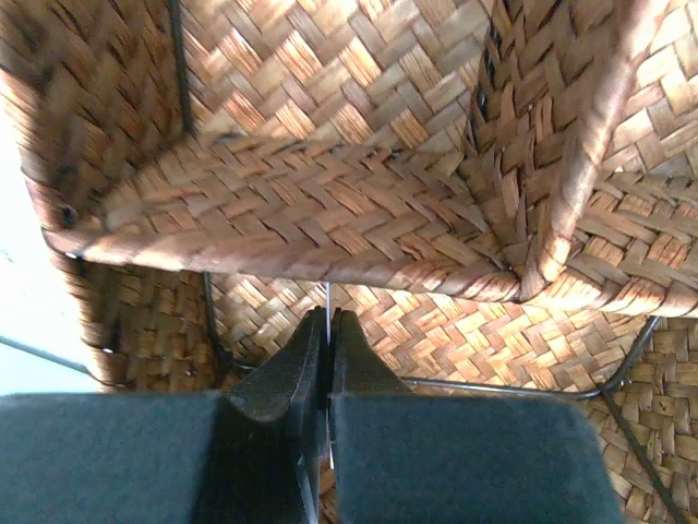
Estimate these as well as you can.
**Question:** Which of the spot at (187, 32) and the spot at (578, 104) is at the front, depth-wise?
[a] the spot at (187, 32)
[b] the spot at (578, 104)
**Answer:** [b] the spot at (578, 104)

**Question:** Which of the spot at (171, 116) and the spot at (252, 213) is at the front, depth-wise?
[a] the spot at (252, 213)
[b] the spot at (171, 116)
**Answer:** [a] the spot at (252, 213)

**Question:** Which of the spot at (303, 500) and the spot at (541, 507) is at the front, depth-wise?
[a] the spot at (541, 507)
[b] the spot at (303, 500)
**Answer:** [a] the spot at (541, 507)

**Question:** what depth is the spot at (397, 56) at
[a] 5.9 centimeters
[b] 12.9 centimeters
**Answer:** [b] 12.9 centimeters

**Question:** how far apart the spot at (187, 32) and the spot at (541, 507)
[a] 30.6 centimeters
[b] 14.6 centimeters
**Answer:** [b] 14.6 centimeters

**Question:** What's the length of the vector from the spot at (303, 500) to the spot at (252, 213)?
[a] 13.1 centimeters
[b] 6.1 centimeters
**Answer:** [b] 6.1 centimeters

